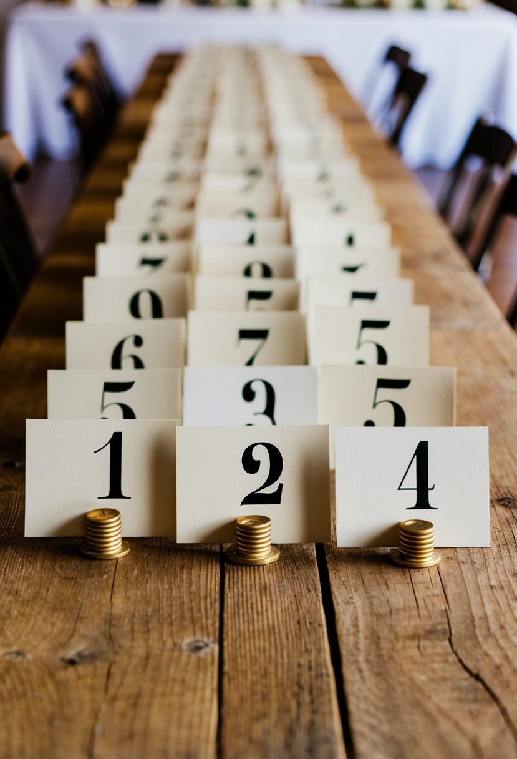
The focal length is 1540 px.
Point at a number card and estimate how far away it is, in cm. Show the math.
Pixel: (411, 484)
Opposite edges: (336, 484), (488, 484)
Span in pixels = 488 − 336 = 152 px
True span ≈ 14.3 cm
Distance = focal length × true span ÷ span in pixels = 1540 × 14.3 ÷ 152 = 144.9 cm
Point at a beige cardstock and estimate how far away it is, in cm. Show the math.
Pixel: (236, 484)
Opposite edges: (178, 482), (327, 481)
Span in pixels = √((327 − 178)² + (482 − 481)²) = 149 px
True span ≈ 14.2 cm
Distance = focal length × true span ÷ span in pixels = 1540 × 14.2 ÷ 149 = 146.8 cm
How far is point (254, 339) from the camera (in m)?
1.764
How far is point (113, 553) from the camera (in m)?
1.451
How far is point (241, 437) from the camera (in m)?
1.454
